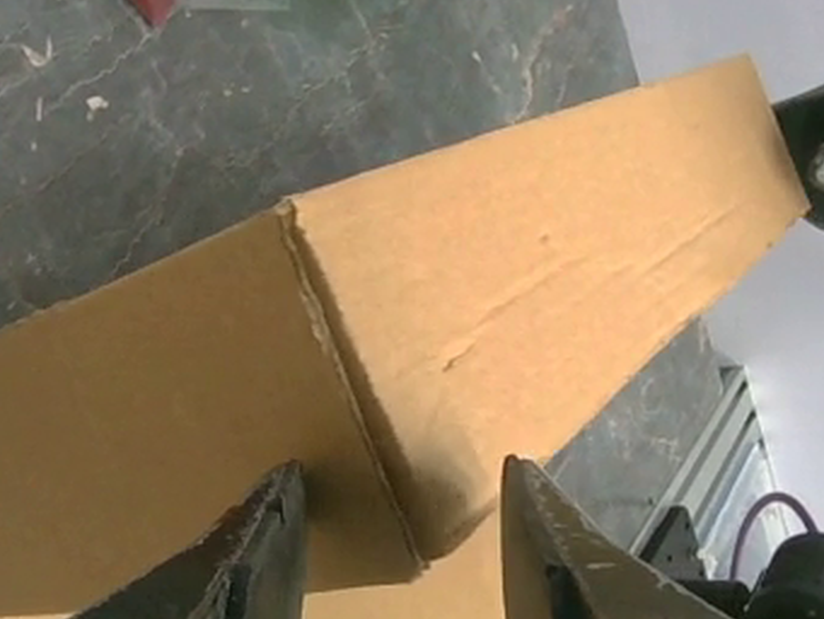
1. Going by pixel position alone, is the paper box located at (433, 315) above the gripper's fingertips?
Yes.
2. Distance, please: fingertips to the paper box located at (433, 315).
0.029 meters.
